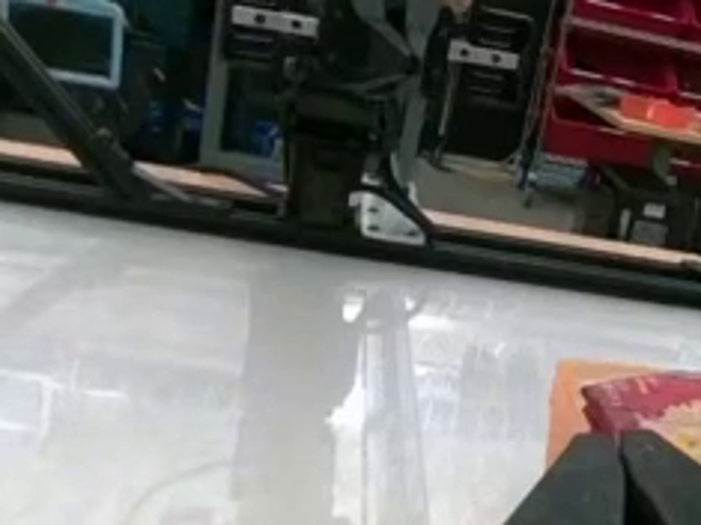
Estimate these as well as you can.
What's the range from the camera to pixel (621, 374)? In metres, please. Leave out the unit.
Answer: 0.443
So how far away from us is pixel (642, 201) in this picture? In metres, please. Leave out the unit.
Answer: 2.907
what's the real distance pixel (621, 374) to pixel (669, 183)
In metres, please. Leave out the unit.
Answer: 2.768
How far apart, point to point, are pixel (642, 201) and pixel (416, 317)? In metres, please. Leave out the unit.
Answer: 2.427
Pixel (96, 434) or pixel (416, 317): which one is nearer the camera?
Answer: pixel (96, 434)
Pixel (669, 183) is how far from the camera? In metres, please. Leave out the unit.
Answer: 3.037
Between pixel (275, 34) and pixel (666, 213), what's closest to the camera?
Answer: pixel (275, 34)
Give the 3D distance separating pixel (666, 213) and pixel (275, 34). In metres, please. Leave out the unit.
Answer: 2.512
